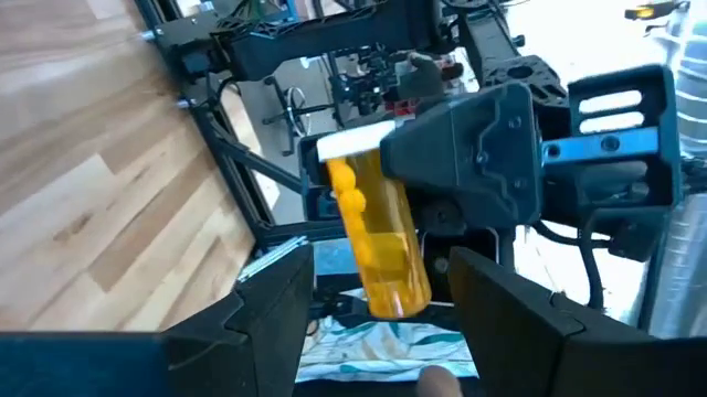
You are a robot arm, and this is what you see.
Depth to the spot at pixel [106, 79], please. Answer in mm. Roughly 445 millimeters from the viewpoint.
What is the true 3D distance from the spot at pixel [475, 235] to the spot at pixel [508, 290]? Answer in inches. About 3.9 inches.
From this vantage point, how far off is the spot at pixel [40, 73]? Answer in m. I'd estimate 0.368 meters.
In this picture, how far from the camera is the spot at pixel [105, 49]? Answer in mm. Estimated at 450 millimeters.
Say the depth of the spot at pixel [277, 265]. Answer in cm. I'd estimate 8.8 centimeters.
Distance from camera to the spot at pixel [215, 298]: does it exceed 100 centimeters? No
